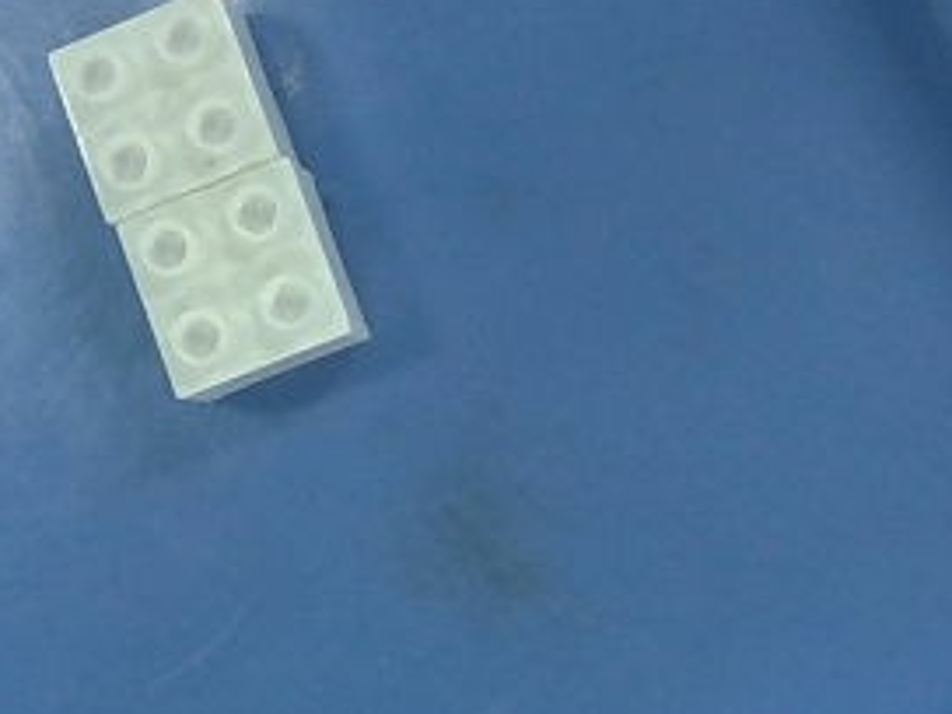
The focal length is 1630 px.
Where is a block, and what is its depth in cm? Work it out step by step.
Position in the image: (169, 103)
Endpoints: (74, 138), (256, 67)
Size in the image = √((256 - 74)² + (138 - 67)²) = 195 px
True size ≈ 3.4 cm
Distance from the camera = focal length × true size / size in the image = 1630 × 3.4 / 195 = 28.4 cm
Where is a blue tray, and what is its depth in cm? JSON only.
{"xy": [869, 474], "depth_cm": 27.3}
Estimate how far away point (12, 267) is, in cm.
29.6
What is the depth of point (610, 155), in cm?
28.3
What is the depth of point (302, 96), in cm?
29.2
